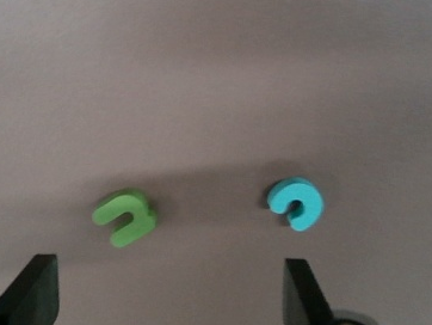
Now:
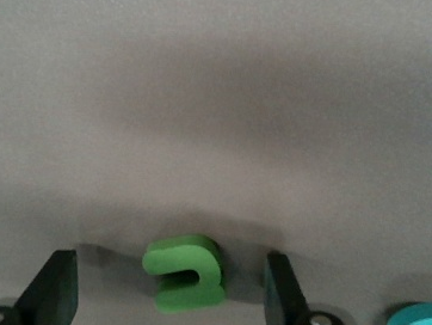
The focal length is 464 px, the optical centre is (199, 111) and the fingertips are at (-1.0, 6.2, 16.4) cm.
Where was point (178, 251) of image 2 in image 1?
[114, 202]
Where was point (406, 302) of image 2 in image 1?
[275, 182]
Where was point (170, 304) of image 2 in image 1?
[119, 240]
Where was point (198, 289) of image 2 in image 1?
[135, 223]
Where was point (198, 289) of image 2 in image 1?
[135, 223]
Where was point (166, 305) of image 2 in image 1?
[117, 241]
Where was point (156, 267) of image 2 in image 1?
[102, 218]
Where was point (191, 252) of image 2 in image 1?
[123, 200]
